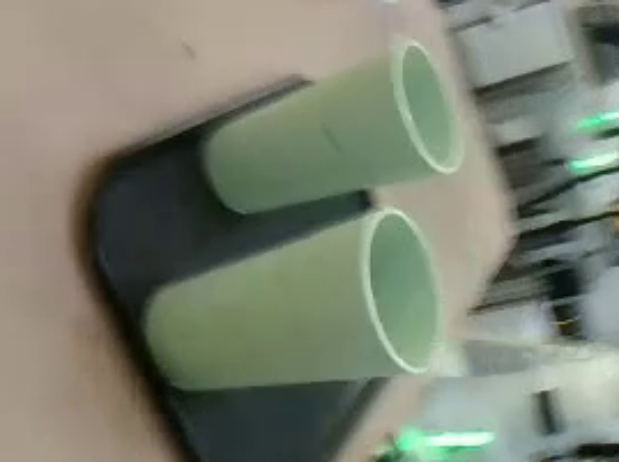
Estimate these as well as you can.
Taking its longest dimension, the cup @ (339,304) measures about 16.6 centimeters.
